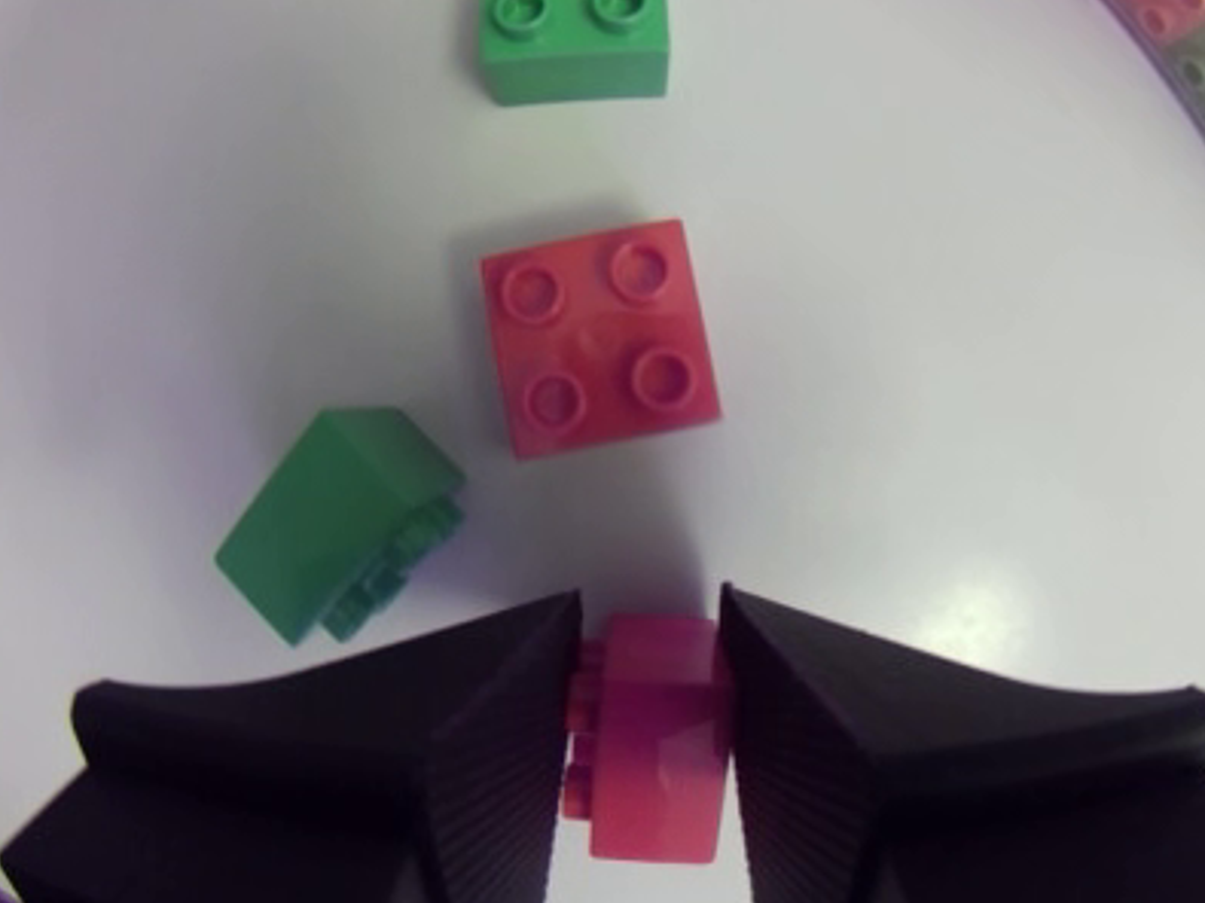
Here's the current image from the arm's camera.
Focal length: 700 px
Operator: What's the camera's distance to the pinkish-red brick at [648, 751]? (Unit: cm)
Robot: approx. 8.8 centimeters
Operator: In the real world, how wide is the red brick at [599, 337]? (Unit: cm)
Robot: approx. 3.1 centimeters
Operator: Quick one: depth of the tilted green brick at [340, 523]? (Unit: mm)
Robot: approx. 90 millimeters
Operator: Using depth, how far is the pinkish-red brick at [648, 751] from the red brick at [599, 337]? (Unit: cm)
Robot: approx. 6.0 centimeters
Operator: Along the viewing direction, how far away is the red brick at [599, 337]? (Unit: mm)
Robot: approx. 101 millimeters
